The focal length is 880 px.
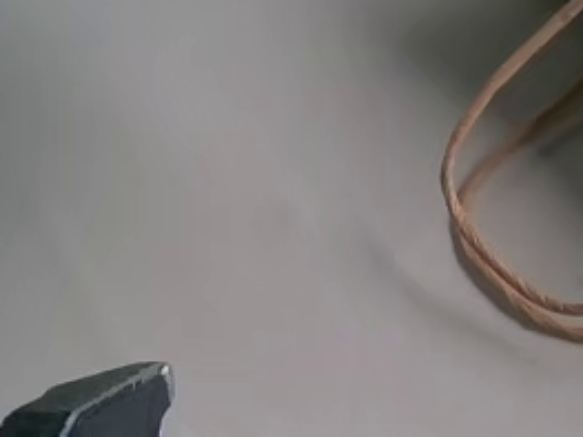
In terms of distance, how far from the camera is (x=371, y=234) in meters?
0.262

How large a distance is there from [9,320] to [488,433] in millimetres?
143

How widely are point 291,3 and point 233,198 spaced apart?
8.3cm

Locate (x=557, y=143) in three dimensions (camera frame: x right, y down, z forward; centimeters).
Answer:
(8.3, -2.4, 26.9)

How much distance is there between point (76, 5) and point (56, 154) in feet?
0.222

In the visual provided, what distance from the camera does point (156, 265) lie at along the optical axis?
10.55 inches

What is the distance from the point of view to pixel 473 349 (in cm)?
23.6

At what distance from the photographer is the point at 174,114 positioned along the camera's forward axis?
0.983 feet

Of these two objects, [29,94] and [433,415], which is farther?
[29,94]

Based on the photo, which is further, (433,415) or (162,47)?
(162,47)

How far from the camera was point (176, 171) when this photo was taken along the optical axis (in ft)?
0.939

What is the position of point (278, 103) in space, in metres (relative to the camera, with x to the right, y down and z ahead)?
(-0.004, -0.037, 0.295)

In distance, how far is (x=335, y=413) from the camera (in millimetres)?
233

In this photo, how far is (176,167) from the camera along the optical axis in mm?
287

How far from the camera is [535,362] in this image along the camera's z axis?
0.231m

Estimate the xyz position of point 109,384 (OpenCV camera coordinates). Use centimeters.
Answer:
(-1.9, 1.8, 9.3)

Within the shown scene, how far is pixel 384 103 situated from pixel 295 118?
29 millimetres

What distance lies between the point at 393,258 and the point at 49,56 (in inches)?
5.85

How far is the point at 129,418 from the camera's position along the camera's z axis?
0.294 ft

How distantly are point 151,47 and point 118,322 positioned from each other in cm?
10.7
